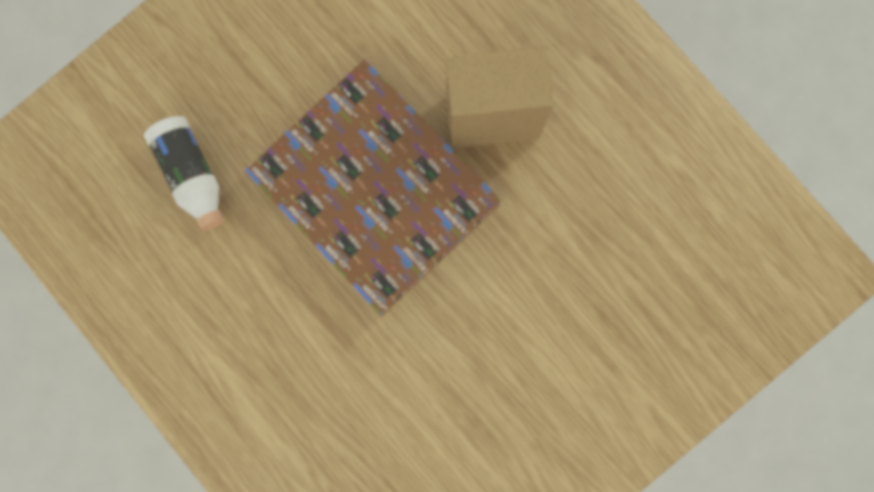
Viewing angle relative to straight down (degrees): 7°
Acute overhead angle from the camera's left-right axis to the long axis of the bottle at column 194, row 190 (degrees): 63°
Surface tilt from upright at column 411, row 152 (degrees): 90°
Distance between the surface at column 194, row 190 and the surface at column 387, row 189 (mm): 236 mm
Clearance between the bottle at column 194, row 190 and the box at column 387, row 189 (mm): 40 mm
